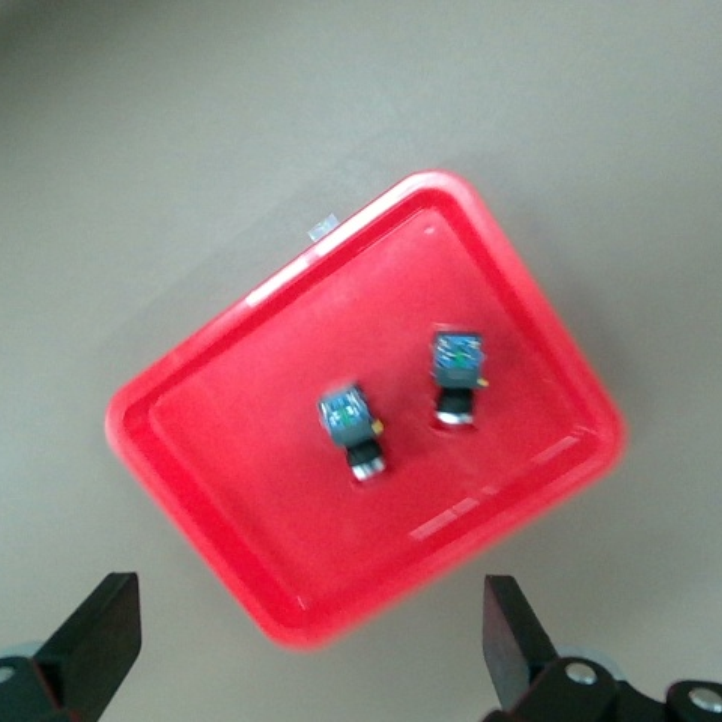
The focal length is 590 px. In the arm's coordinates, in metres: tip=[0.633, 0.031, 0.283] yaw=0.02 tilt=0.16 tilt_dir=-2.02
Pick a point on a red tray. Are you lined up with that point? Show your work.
Red tray: pixel (217, 429)
Going straight down, the gripper lands at: (364, 361)
Error right in the picture ≈ -0.118 m
Error up in the picture ≈ -0.055 m
Picture right, in the arm's axes = (cos(yaw), sin(yaw)) = (cos(0.02), sin(0.02)) = (1.000, 0.020)
Picture up, in the arm's axes = (-sin(yaw), cos(yaw)) = (-0.020, 1.000)
Move = error right * picture right + error up * picture up = -0.118 * (1.000, 0.020) + (-0.055) * (-0.020, 1.000) = (-0.117, -0.057) m
Goal = tip + move = (0.633, 0.031) + (-0.117, -0.057) = (0.516, -0.026) m
Length of the move = sqrt((-0.117)^2 + (-0.057)^2) = 0.130 m
Lined up (within 0.02 m)? 0.130 >= 0.02, so no
